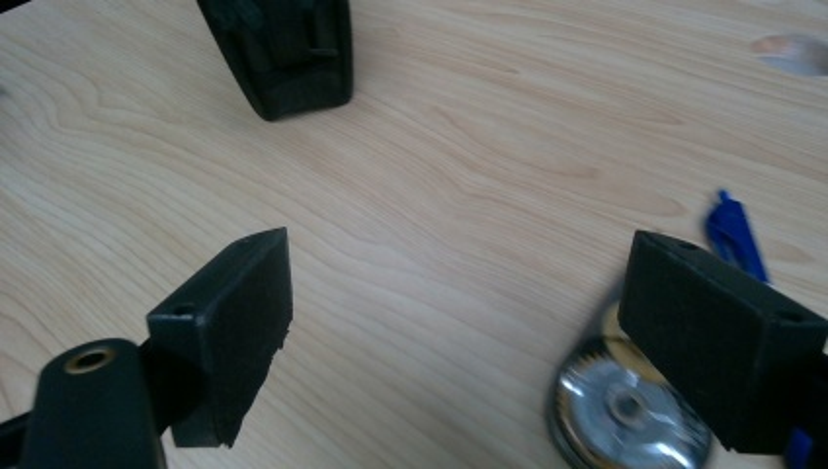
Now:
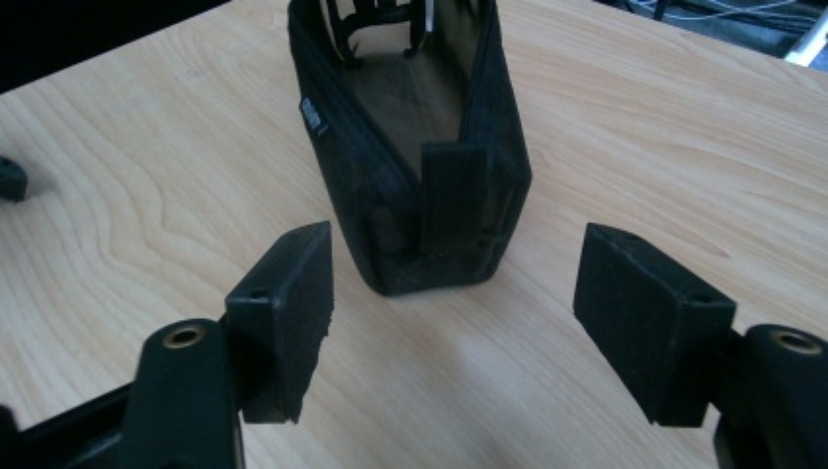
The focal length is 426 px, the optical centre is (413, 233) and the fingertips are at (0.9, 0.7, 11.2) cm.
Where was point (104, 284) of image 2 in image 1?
[57, 142]
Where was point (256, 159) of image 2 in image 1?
[172, 57]
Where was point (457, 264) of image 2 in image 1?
[317, 89]
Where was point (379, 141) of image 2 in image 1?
out of view
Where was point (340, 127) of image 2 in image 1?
out of view
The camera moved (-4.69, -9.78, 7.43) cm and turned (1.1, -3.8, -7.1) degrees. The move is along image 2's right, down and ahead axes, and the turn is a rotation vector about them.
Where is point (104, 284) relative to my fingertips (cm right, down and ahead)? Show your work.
Same point in image 1: (57, 142)
Lens distortion: small
Without the rotation = (57, 142) rotated by (-1.1, 3.8, 7.1) degrees = (116, 116)
Parallax in y = 116 - 284 = -168 px
Pixels from centre = 116 - 233 = -117 px
Depth = (focal length × move down - pixels from centre × move ahead) / parallax = (426 × (-9.78) - (-117) × 7.43) / (-168) = (-4166.28 - (-869.31)) / (-168) = -3296.97 / (-168) = 19.6 cm
Right of the camera ≈ -14.4 cm
Down from the camera ≈ 2.3 cm
From the fingertips = (right, down, depth) - fingertips = (-14.4, 2.3, 19.6) - (0.9, 0.7, 11.2) = (-15.3, 1.6, 8.4) cm
Between the fingers? no
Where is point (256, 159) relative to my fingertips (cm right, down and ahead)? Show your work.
Same point in image 1: (172, 57)
Lens distortion: small
Without the rotation = (172, 57) rotated by (-1.1, 3.8, 7.1) degrees = (231, 46)
Parallax in y = 46 - 159 = -113 px
Pixels from centre = 46 - 233 = -187 px
Depth = (focal length × move down - pixels from centre × move ahead) / parallax = (426 × (-9.78) - (-187) × 7.43) / (-113) = (-4166.28 - (-1389.41)) / (-113) = -2776.87 / (-113) = 24.6 cm
Right of the camera = (x - centre x) × depth / focal length = (256 - 413) × 24.6 / 426 = -9.1 cm
Down from the camera = (y - centre y) × depth / focal length = (159 - 233) × 24.6 / 426 = -4.3 cm
From the fingertips = (right, down, depth) - fingertips = (-9.1, -4.3, 24.6) - (0.9, 0.7, 11.2) = (-10.0, -5.0, 13.4) cm
Between the fingers? no
